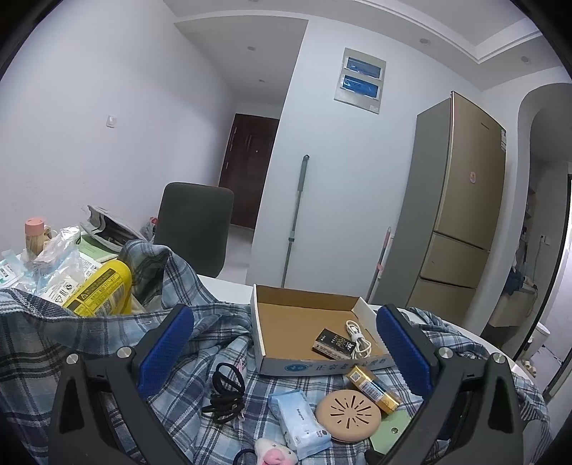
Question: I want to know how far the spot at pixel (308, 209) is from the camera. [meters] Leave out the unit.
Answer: 1.427

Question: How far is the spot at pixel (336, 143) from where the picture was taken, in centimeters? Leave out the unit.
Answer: 131.9

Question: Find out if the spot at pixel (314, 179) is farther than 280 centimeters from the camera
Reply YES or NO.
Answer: NO

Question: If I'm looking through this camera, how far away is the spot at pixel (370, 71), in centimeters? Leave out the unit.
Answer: 115.0

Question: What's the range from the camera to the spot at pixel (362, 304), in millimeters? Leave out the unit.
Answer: 446

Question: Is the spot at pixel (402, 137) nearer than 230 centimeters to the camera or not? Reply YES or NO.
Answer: YES

